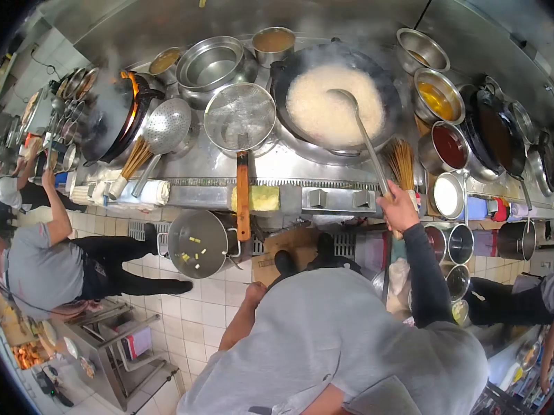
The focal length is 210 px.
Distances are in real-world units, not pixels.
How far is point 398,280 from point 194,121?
1.058m

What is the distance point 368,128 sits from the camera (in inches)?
24.49

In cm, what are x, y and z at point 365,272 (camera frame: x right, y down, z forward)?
(53.4, 39.5, 116.9)

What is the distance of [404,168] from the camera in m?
0.660

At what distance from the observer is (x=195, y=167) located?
830 mm

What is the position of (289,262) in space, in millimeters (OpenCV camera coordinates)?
(79, 370, 1409)

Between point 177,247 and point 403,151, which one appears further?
point 177,247

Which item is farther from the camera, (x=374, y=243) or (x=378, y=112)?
(x=374, y=243)

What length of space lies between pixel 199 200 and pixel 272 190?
0.909 feet

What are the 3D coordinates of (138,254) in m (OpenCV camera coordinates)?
(-1.137, 0.378, 1.450)

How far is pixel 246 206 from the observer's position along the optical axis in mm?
637

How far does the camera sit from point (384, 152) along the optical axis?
74.6 centimetres

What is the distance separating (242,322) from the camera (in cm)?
51.9

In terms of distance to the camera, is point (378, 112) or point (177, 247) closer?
point (378, 112)

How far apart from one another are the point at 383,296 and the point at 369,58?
0.930m

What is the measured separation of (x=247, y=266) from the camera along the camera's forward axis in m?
1.442

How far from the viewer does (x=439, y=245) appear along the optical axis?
59.3 cm

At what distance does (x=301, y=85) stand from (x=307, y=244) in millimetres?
1017

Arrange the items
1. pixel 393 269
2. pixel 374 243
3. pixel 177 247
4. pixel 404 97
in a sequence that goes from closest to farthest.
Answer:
1. pixel 393 269
2. pixel 404 97
3. pixel 177 247
4. pixel 374 243

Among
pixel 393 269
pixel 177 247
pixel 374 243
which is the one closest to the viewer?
pixel 393 269

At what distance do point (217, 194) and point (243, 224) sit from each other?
0.201m

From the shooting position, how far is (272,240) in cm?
146.5

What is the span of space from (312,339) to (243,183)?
20.61 inches
